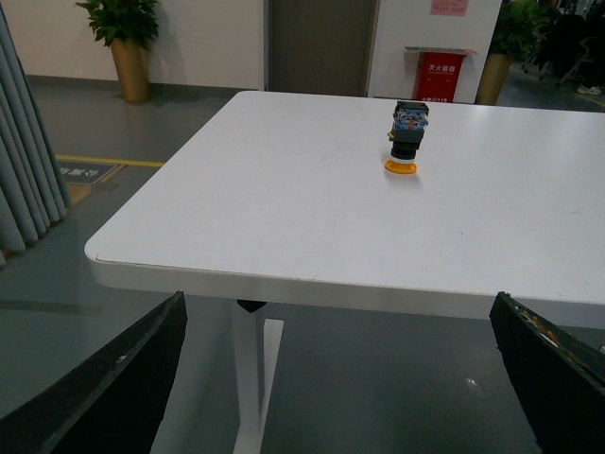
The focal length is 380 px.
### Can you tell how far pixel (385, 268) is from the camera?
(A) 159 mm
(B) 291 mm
(B) 291 mm

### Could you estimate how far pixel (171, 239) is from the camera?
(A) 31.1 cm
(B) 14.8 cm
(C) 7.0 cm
(A) 31.1 cm

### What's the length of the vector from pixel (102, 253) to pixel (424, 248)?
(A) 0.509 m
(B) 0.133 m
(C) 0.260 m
(C) 0.260 m

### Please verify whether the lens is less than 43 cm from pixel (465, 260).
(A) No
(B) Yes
(B) Yes

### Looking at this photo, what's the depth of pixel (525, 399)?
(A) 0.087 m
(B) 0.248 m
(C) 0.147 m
(A) 0.087 m

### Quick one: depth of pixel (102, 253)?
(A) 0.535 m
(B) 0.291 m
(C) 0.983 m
(B) 0.291 m

